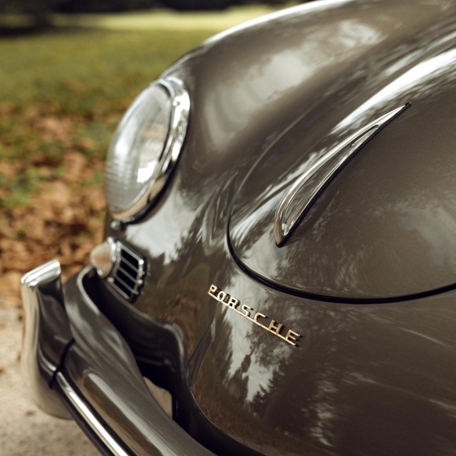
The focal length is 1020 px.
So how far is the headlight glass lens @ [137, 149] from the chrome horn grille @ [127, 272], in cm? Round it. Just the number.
17
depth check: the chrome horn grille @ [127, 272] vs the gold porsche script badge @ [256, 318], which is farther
chrome horn grille
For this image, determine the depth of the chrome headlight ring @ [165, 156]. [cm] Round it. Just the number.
132
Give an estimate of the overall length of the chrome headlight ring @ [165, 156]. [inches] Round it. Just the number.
8
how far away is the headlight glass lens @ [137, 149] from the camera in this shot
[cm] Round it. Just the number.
134
